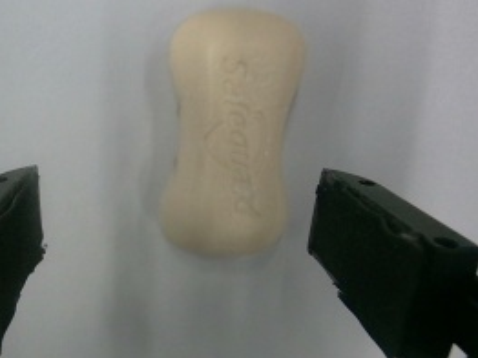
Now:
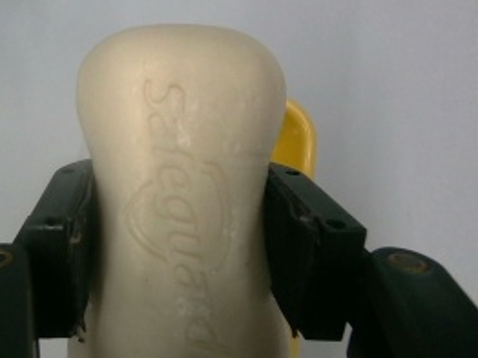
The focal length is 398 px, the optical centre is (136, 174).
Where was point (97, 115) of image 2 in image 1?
moved
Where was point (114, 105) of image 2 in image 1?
moved
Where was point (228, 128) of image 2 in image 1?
moved
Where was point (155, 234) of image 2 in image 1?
moved
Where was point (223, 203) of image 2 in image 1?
moved
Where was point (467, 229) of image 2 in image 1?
out of view
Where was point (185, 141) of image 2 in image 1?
moved
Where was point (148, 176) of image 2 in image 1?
moved
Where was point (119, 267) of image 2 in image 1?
moved
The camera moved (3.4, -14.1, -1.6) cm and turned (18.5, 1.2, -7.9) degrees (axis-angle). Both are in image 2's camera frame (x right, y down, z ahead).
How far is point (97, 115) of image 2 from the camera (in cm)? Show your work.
Same point in image 1: it moved, so can't triangulate
Estimated depth ≈ 7.7 cm
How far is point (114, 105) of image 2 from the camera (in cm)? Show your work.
Same point in image 1: it moved, so can't triangulate
Estimated depth ≈ 7.3 cm
